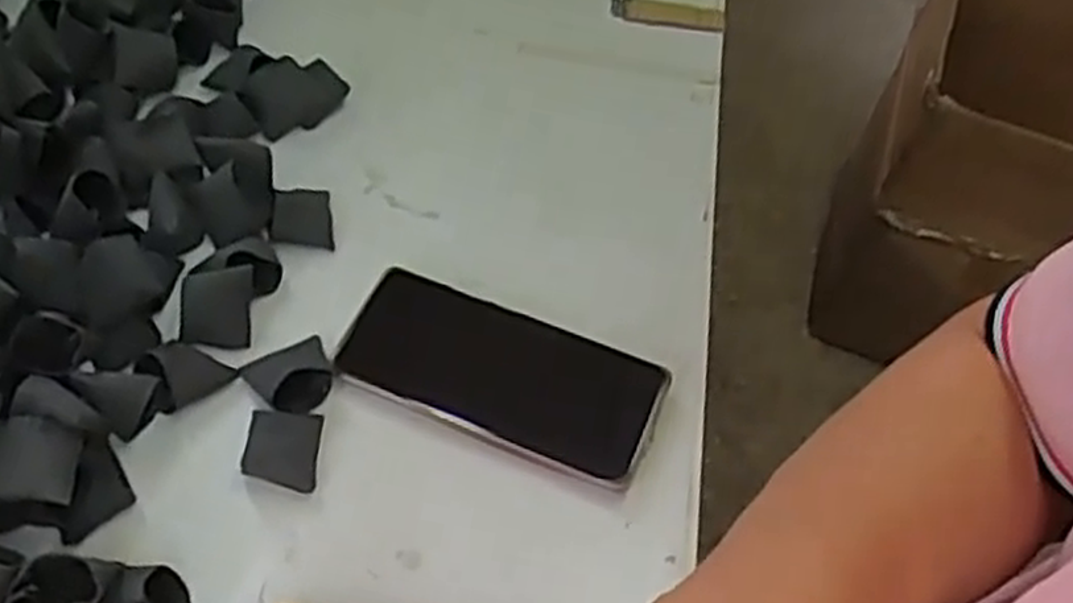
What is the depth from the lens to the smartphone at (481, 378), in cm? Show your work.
Opposite edges: (350, 324), (647, 438)
True size across the view ≈ 16.2 cm
Apparent size = √((647 − 350)² + (438 − 324)²) = 318 px
Focal length ≈ 1030 px
Distance = focal length × true size ÷ apparent size = 1030 × 16.2 ÷ 318 = 52.5 cm
